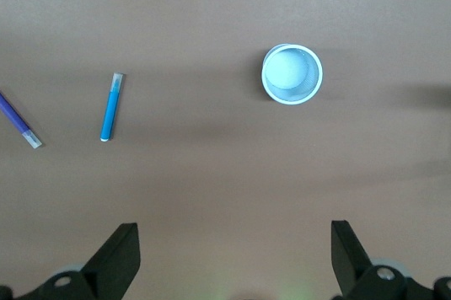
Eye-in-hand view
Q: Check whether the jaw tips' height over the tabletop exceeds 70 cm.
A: no
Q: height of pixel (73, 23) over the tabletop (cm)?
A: ~0.0 cm
